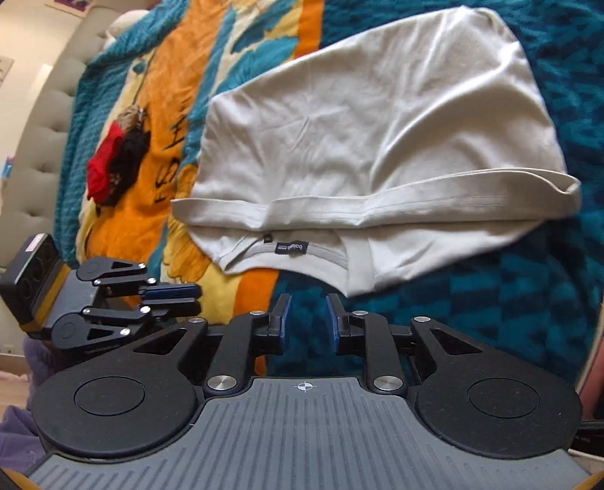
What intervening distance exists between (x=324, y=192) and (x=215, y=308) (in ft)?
0.520

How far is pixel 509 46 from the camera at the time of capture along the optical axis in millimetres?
150

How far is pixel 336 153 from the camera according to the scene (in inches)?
9.85

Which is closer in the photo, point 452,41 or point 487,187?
point 487,187

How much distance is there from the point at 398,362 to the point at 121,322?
0.754ft

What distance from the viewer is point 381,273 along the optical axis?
18.6 centimetres

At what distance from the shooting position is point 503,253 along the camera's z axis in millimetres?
145

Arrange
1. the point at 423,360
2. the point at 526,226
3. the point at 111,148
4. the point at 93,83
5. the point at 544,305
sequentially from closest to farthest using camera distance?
the point at 423,360
the point at 544,305
the point at 526,226
the point at 111,148
the point at 93,83

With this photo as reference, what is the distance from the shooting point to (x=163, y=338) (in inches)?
3.00

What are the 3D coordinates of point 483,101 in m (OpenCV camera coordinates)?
(0.129, -0.101, 0.161)

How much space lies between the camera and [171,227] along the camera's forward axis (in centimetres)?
41.7

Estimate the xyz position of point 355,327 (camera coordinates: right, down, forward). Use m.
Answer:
(0.017, 0.033, 0.097)

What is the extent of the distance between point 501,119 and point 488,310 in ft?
0.439

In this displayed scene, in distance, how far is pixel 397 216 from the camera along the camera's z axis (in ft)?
0.656

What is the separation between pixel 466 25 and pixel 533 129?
12.3 cm

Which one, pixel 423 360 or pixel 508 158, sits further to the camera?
pixel 508 158

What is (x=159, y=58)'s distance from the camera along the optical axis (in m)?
0.832

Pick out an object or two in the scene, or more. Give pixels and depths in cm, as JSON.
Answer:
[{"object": "orange bedspread", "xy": [166, 159], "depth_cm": 49.8}, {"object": "small black neck label", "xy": [291, 247], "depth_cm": 25.0}, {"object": "white T-shirt", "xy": [358, 131], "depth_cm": 24.0}]
